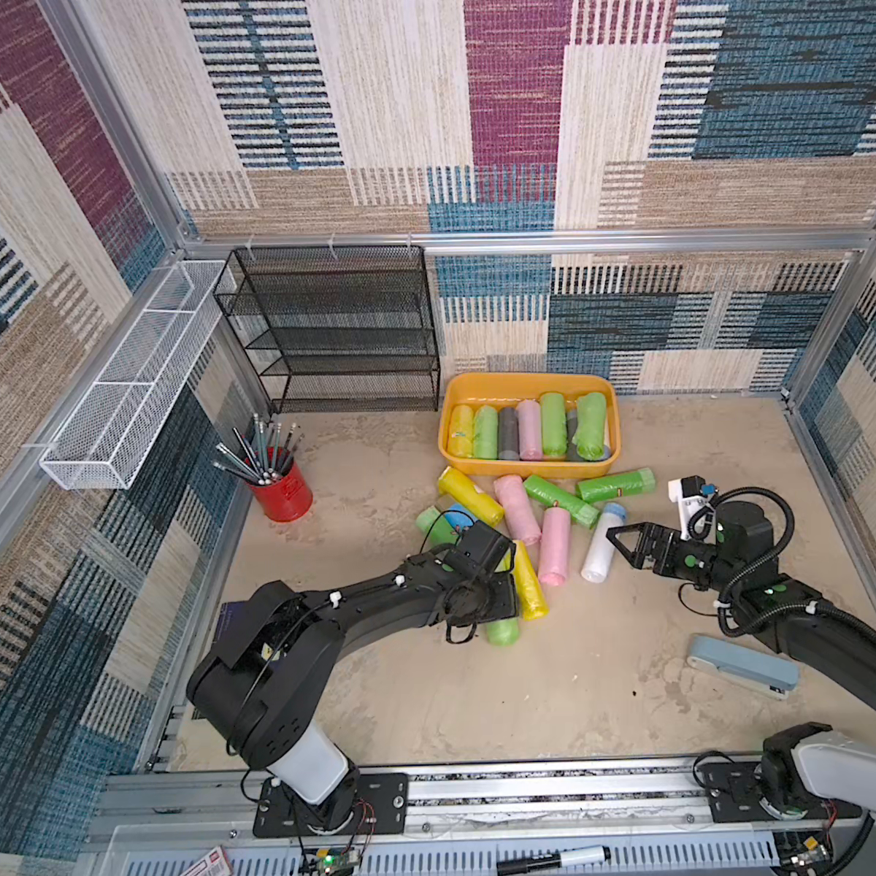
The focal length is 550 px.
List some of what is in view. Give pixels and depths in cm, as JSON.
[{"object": "middle pink roll", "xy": [555, 522], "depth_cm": 99.4}, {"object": "pink roll beside grey", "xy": [529, 409], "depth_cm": 115.4}, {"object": "small dark grey roll", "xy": [508, 418], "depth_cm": 114.4}, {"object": "yellow trash bag roll", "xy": [461, 425], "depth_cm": 113.0}, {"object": "grey blue stapler", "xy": [774, 677], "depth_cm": 79.6}, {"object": "short green roll", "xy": [583, 512], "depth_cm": 100.4}]
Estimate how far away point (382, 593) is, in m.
0.57
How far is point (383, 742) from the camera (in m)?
0.80
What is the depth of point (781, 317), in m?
1.12
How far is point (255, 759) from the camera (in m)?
0.44
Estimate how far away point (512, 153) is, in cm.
85.8
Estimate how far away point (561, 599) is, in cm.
93.3
